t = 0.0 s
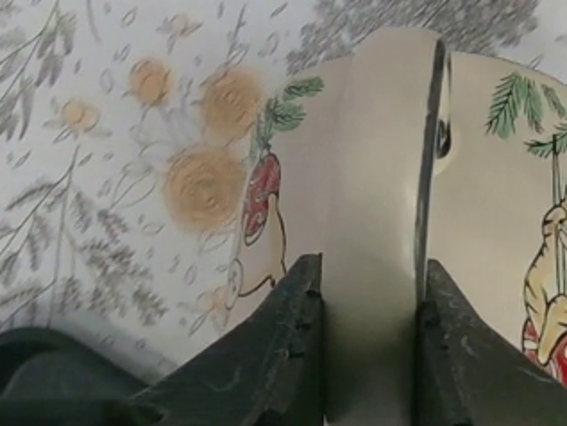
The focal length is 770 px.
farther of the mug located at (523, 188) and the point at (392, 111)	The mug located at (523, 188).
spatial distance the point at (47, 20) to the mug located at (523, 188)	0.270 m.
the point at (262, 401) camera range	0.081 m.
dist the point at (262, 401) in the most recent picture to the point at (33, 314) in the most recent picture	0.322 m.
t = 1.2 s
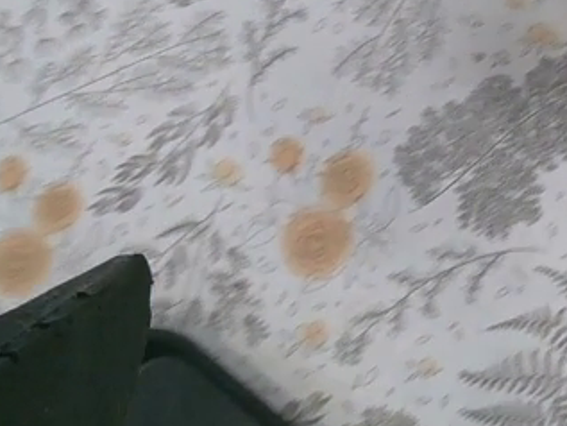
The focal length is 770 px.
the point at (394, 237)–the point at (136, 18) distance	0.215 m.
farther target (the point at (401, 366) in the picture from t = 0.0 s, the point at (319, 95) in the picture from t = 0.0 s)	The point at (319, 95) in the picture from t = 0.0 s.
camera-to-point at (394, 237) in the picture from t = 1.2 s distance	0.438 m.
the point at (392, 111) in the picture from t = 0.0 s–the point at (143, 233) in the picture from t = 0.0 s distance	0.258 m.
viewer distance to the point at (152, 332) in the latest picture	0.438 m.
